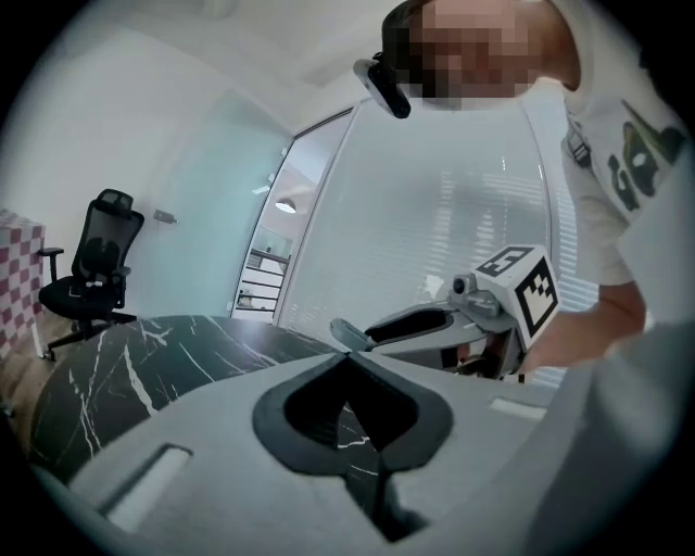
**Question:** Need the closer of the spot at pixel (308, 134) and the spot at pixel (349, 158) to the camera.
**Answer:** spot at pixel (349, 158)

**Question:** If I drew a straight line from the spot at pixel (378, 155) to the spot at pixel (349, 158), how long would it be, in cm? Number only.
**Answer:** 22

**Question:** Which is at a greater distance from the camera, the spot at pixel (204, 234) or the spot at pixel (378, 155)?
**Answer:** spot at pixel (204, 234)

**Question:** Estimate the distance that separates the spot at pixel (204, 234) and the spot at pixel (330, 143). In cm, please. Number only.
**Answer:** 159

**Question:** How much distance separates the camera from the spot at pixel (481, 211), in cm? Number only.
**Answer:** 49

